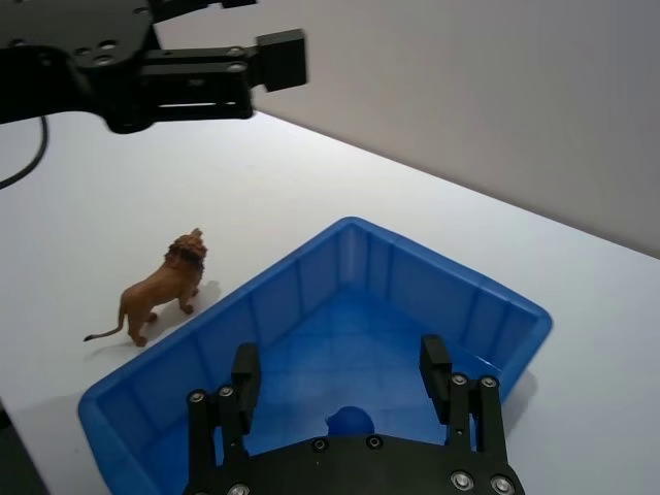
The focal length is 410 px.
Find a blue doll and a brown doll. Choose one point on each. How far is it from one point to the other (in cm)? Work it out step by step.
Blue doll: at (351, 421), depth: about 28.3 cm
Brown doll: at (160, 294), depth: about 32.7 cm
Gap across the image: about 17.3 cm
Depth gap = 32.7 - 28.3 = 4.4 cm
Total distance = sqrt(gap across the image^2 + depth gap^2) = sqrt(17.3^2 + 4.4^2) = 17.9 cm
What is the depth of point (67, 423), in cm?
29.3
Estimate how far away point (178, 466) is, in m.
0.259
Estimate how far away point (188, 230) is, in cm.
45.5
